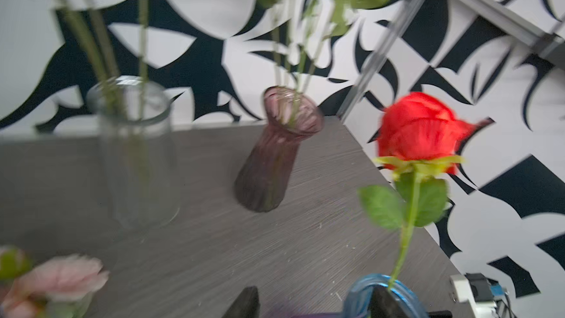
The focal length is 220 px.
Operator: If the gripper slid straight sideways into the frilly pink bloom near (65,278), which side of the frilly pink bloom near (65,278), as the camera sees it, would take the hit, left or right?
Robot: right
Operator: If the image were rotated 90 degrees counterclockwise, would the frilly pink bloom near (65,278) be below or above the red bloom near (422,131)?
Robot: below
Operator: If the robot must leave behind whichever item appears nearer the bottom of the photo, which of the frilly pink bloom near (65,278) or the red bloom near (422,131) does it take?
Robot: the red bloom
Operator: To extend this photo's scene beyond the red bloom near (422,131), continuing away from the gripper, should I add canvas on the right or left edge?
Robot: right
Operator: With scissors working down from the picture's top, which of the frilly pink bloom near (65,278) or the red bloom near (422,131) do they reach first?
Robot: the red bloom
